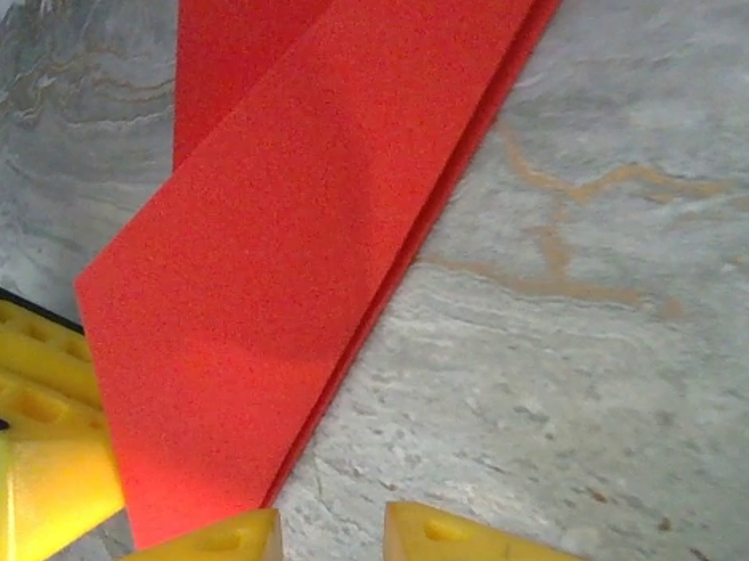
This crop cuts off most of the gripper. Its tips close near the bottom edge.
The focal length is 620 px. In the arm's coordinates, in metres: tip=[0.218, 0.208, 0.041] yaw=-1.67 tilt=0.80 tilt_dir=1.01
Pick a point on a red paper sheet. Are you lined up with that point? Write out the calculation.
Red paper sheet: at (354, 51)
Spot straight below the gripper: (433, 481)
Offset right in the picture: about -0.007 m
Offset up in the picture: about 0.075 m
Picture right, in the arm's axes = (cos(yaw), sin(yaw)) = (cos(-1.67), sin(-1.67)) = (-0.099, -0.995)
Picture up, in the arm's axes = (-sin(yaw), cos(yaw)) = (0.995, -0.099)
Move = offset right * picture right + offset up * picture up = -0.007 * (-0.099, -0.995) + 0.075 * (0.995, -0.099) = (0.075, 0.000) m
Target = tip + move = (0.218, 0.208) + (0.075, 0.000) = (0.293, 0.208) m
Length of the move = sqrt(0.075^2 + 0.000^2) = 0.075 m
Lined up (within 0.02 m)? 0.075 >= 0.02, so no
